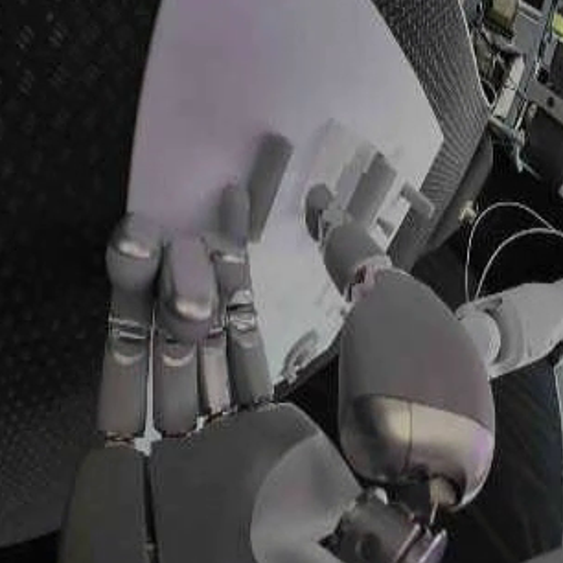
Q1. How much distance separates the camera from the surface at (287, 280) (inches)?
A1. 8.6

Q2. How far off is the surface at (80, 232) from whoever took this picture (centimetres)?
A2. 8.6

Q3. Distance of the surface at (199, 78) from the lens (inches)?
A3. 3.2

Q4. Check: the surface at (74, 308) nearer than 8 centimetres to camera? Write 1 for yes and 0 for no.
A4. 0

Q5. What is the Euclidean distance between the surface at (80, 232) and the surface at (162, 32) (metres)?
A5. 0.075

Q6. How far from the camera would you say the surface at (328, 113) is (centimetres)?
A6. 13.5

